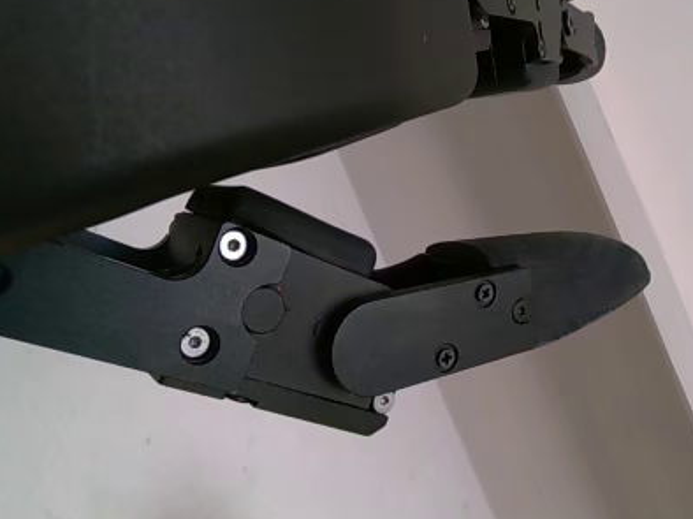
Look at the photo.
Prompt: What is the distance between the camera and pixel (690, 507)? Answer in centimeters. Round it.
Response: 61

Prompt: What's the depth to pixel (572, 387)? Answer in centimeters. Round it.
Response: 60

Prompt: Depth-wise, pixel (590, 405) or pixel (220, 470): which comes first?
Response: pixel (220, 470)

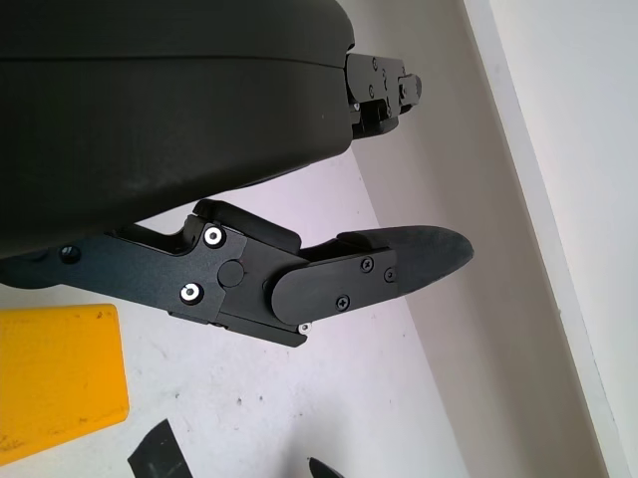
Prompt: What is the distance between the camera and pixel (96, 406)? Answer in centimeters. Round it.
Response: 14

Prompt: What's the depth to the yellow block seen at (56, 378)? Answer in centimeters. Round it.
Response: 13

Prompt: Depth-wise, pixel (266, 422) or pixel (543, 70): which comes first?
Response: pixel (266, 422)

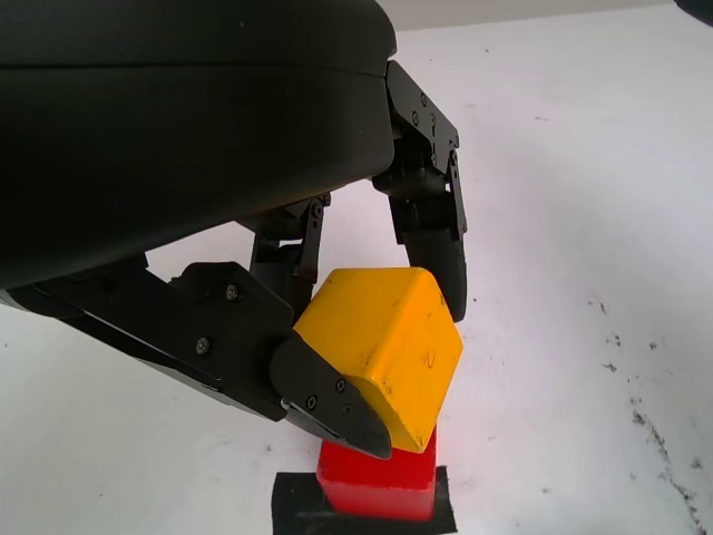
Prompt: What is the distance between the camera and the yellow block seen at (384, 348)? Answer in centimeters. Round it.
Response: 12

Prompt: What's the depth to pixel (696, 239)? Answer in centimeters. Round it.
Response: 30

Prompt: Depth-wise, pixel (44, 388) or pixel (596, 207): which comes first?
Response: pixel (44, 388)

